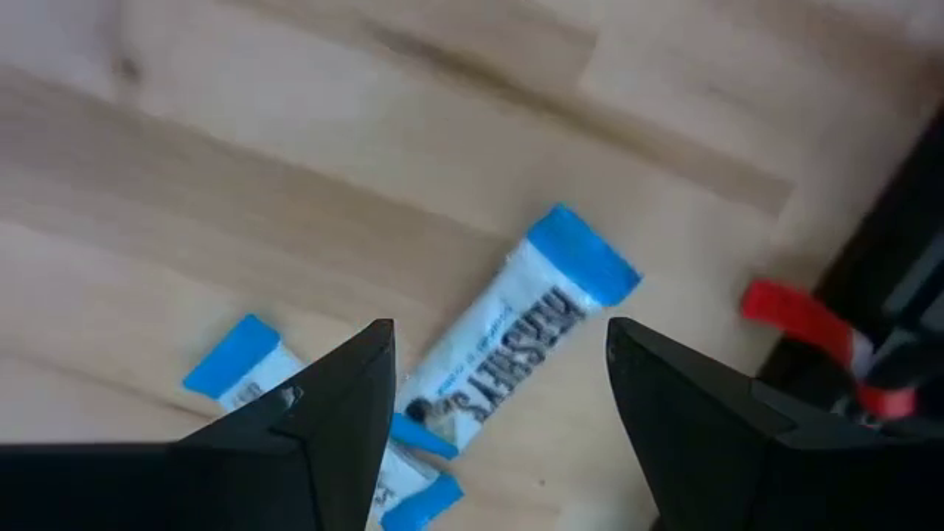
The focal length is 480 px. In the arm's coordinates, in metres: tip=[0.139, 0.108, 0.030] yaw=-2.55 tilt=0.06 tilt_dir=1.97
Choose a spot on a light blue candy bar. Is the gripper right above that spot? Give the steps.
Light blue candy bar: pixel (508, 347)
Where the gripper would land: (508, 287)
Error right in the picture ≈ -0.001 m
Error up in the picture ≈ -0.019 m
Picture right, in the arm's axes = (cos(yaw), sin(yaw)) = (cos(-2.55), sin(-2.55)) = (-0.830, -0.558)
Picture up, in the arm's axes = (-sin(yaw), cos(yaw)) = (0.558, -0.830)
Move = error right × picture right + error up × picture up = -0.001 × (-0.830, -0.558) + (-0.019) × (0.558, -0.830) = (-0.010, 0.016) m
Target = tip + move = (0.139, 0.108) + (-0.010, 0.016) = (0.129, 0.124) m
Length of the move = √((-0.010)² + 0.016²) = 0.019 m
Lined up (within 0.02 m)? 0.019 < 0.02, so yes
